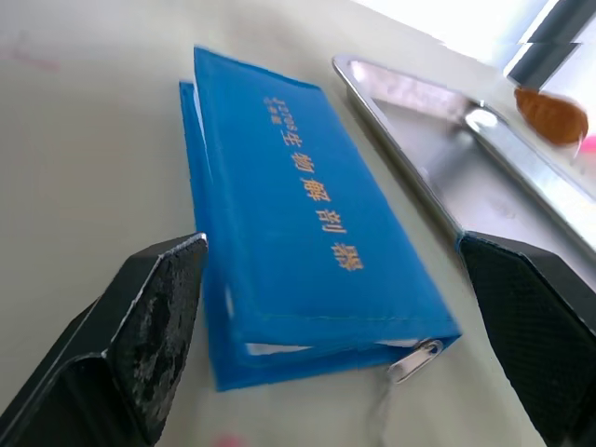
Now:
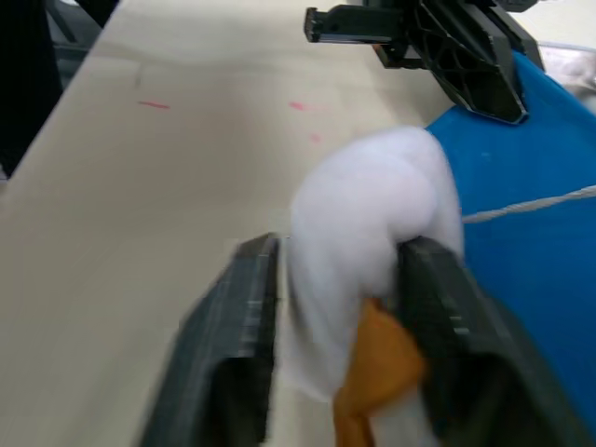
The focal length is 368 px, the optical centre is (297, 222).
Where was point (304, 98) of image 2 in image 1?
hidden
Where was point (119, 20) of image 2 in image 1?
out of view
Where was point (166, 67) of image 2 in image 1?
[49, 33]
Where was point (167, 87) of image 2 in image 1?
[49, 52]
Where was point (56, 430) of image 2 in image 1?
out of view
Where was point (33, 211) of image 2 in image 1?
out of view
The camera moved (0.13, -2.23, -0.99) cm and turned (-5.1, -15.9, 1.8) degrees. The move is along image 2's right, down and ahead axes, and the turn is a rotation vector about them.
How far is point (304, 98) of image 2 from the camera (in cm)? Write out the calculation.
In image 1: hidden, so can't triangulate
Estimated depth ≈ 23.9 cm
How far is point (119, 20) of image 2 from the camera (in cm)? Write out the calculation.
In image 1: out of view, so can't triangulate
Estimated depth ≈ 26.1 cm
